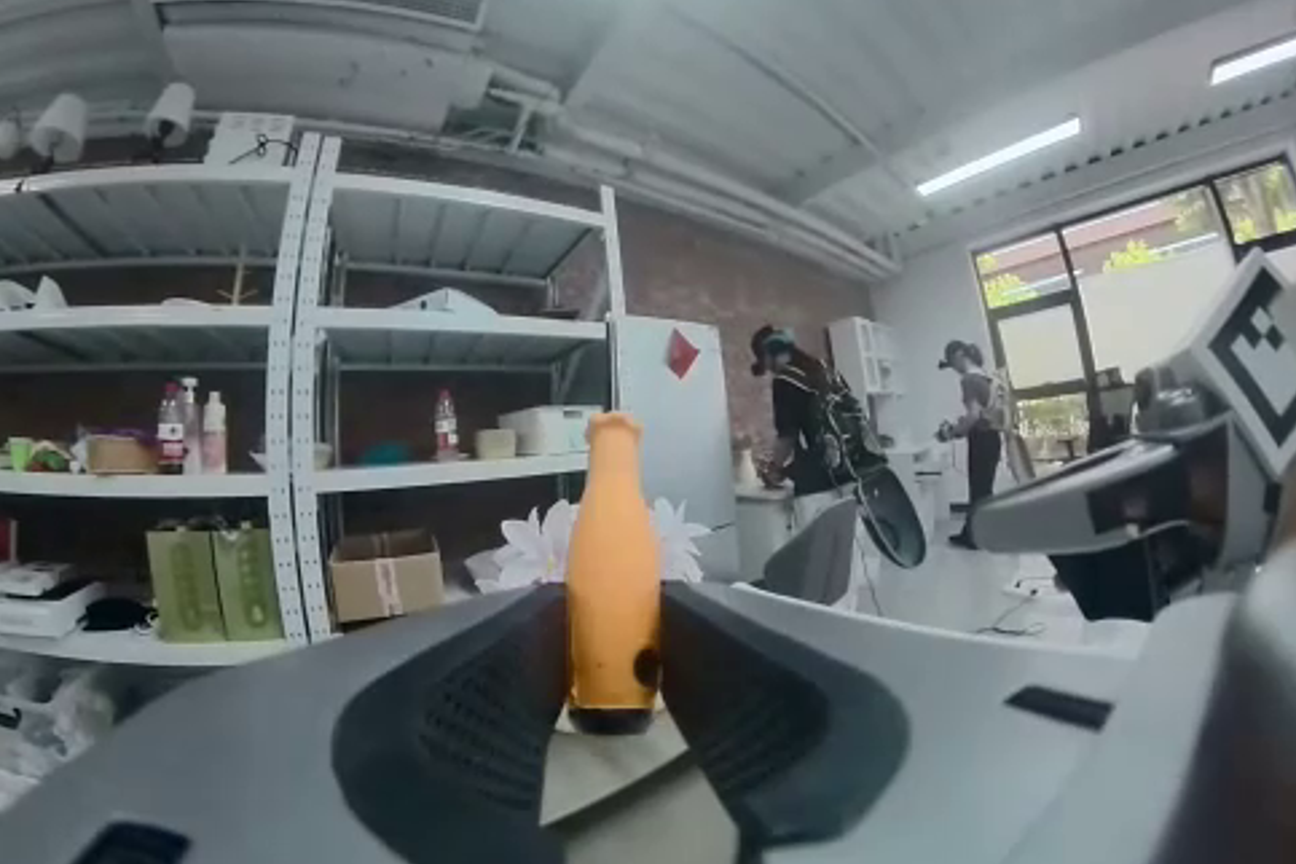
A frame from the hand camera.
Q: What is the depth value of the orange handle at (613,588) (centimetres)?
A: Roughly 9.9 cm from the viewpoint.
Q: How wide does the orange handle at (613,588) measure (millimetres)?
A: 24 mm
